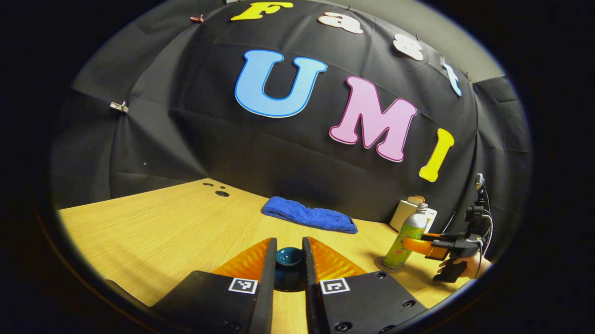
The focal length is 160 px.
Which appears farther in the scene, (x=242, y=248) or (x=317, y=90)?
(x=317, y=90)

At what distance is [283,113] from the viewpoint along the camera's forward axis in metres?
0.604

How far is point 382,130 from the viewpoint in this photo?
61.9cm

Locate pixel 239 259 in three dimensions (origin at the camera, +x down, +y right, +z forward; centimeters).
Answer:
(7.2, -3.9, 8.9)

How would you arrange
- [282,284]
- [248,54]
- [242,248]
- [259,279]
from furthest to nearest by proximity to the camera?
[248,54] > [242,248] > [282,284] > [259,279]

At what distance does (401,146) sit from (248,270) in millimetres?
774

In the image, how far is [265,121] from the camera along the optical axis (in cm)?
61.5

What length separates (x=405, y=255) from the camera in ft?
0.853

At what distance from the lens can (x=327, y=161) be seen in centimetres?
65.1

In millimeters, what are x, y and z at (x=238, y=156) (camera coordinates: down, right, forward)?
(-49, -247, 653)

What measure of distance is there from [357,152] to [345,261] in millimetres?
609

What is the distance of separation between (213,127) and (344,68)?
0.642 metres

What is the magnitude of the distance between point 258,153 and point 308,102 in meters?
0.305

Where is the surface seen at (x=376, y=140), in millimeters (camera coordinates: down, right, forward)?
(-129, 334, 629)

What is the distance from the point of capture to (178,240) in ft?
0.684

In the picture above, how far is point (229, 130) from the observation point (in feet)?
2.039

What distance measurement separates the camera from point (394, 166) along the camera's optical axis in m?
0.654

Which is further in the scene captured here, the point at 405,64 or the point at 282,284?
the point at 405,64

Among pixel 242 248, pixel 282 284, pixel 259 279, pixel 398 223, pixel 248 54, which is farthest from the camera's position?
pixel 398 223

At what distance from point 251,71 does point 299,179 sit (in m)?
0.566

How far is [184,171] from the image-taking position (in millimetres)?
630

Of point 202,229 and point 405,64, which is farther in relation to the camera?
point 405,64

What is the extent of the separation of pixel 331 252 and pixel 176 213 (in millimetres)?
373
